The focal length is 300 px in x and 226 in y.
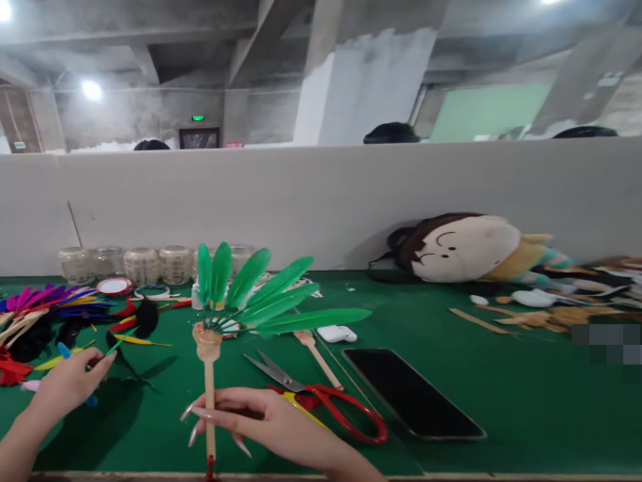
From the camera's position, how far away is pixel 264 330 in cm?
27.0

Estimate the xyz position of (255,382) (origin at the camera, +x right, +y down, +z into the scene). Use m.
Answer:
(-0.072, 0.251, 0.378)

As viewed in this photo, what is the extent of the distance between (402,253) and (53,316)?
827 millimetres

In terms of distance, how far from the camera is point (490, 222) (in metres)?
0.854

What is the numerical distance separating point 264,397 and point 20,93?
25.646 ft

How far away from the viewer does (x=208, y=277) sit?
0.279 m

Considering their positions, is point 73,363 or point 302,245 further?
point 302,245

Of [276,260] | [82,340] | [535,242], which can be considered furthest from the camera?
[535,242]

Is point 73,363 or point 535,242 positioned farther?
point 535,242

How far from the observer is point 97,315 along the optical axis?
450 mm

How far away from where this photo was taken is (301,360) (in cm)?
45.6

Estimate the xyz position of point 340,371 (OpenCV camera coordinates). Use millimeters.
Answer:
(33, 246, 452)

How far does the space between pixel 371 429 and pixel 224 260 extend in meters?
0.296

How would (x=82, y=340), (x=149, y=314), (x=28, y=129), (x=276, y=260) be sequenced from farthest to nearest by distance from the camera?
(x=28, y=129) → (x=276, y=260) → (x=149, y=314) → (x=82, y=340)

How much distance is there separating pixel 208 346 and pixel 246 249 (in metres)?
0.494

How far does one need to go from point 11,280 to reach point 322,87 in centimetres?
213.6

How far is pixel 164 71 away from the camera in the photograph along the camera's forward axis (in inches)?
201.78

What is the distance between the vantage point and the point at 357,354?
50.2 cm

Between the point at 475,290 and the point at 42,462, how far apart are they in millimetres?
923

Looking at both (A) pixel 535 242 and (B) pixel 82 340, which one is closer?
(B) pixel 82 340

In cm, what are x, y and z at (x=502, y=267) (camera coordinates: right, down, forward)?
(35.8, 8.9, 89.5)

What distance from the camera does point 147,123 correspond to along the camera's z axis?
6.288 m

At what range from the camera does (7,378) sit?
24.6 cm
